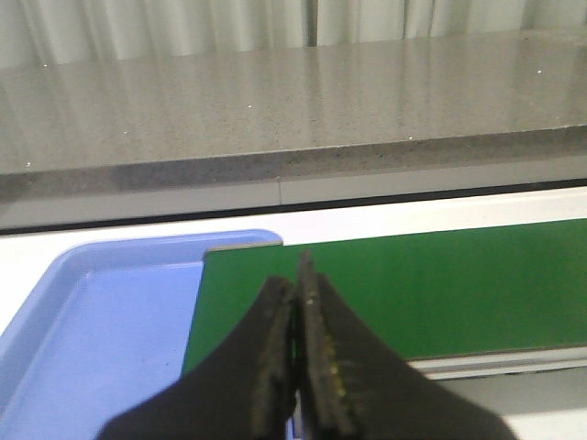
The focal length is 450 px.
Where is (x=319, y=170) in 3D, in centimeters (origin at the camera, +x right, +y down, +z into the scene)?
(3.4, -3.9, 59.6)

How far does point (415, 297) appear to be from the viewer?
369 mm

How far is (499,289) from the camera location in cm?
37.0

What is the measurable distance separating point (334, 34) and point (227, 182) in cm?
69.9

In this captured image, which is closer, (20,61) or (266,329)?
(266,329)

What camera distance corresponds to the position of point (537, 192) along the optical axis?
62.2 centimetres

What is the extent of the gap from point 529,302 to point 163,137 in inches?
19.70

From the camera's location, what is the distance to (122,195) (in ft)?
1.975

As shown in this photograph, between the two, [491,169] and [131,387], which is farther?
[491,169]

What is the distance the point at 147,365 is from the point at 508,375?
0.301m

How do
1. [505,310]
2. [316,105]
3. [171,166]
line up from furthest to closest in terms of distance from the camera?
1. [316,105]
2. [171,166]
3. [505,310]

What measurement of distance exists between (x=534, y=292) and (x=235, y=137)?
41.6 cm

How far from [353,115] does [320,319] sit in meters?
0.608

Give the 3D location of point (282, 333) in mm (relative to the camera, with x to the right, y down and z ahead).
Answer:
(-2, 26, 89)

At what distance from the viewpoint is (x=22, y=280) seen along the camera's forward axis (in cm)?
53.2

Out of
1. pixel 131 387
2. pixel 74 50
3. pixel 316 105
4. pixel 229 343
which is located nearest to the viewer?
pixel 229 343

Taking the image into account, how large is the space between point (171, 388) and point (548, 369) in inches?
13.54

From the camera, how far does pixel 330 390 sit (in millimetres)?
71

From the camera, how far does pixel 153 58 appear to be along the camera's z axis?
1.128 metres

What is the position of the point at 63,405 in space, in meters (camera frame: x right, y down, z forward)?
(-0.192, 0.172, 0.378)

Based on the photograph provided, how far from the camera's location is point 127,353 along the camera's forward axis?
1.388 feet

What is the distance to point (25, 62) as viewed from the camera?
1.122m

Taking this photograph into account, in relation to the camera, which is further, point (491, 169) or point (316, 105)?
point (316, 105)
